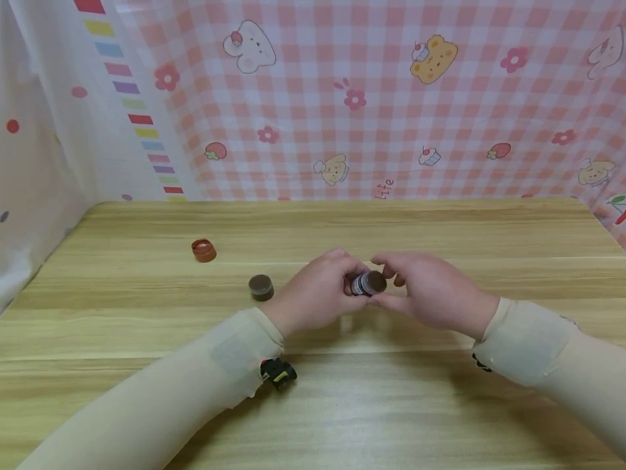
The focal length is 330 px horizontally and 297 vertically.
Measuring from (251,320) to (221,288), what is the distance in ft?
0.664

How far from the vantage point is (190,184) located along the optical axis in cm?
65.6

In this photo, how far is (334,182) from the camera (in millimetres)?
642

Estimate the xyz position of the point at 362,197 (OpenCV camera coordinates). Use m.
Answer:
(0.103, -0.086, 0.664)

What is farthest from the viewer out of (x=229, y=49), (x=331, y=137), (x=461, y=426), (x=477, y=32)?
(x=331, y=137)

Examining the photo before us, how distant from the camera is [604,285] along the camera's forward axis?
0.474 metres

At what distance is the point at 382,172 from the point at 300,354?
15.18 inches

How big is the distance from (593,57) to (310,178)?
481 millimetres

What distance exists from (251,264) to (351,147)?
0.941 feet

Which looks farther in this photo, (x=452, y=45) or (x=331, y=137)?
(x=331, y=137)

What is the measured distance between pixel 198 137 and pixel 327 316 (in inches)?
16.16

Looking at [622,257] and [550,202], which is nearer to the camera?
[622,257]

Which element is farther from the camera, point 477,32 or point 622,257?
point 622,257

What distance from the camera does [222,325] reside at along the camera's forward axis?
35.1 cm

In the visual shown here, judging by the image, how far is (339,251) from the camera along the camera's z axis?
17.06 inches

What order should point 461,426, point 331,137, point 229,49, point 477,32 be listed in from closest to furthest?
point 461,426, point 477,32, point 229,49, point 331,137

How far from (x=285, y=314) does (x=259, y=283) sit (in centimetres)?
14.7

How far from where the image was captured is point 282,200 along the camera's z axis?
0.686 metres

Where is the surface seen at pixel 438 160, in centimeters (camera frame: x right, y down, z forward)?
(23.2, -15.4, 58.3)

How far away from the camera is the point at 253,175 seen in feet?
2.123

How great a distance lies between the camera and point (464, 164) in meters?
0.588

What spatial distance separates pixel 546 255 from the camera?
0.529 metres

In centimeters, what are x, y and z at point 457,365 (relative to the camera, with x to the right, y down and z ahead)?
(19.7, 19.8, 42.5)
